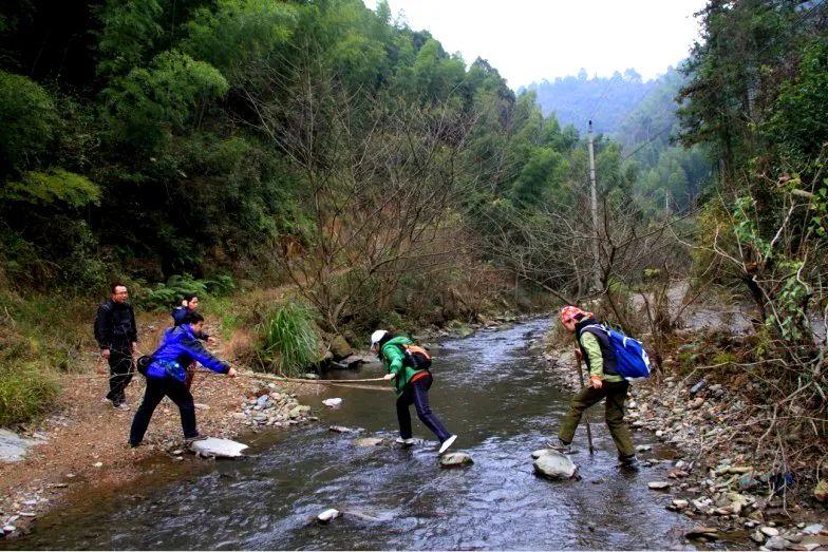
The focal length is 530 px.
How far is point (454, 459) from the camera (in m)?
5.90
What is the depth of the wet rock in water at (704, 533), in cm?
401.2
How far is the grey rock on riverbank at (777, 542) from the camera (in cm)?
374.8
